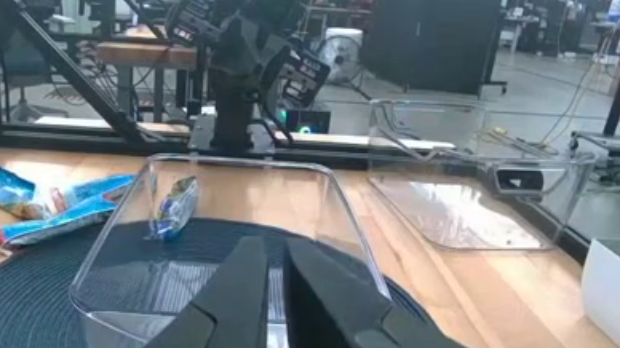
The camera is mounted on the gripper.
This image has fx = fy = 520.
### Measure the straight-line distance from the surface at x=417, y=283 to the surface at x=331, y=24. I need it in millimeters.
5139 mm

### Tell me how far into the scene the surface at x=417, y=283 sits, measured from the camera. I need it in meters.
0.496 m

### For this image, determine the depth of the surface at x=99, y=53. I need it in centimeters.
186.0 cm

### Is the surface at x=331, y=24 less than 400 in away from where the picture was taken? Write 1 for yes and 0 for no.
1

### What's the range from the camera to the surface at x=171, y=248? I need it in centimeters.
48.2 cm

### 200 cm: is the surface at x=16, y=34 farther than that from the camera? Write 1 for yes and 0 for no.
0

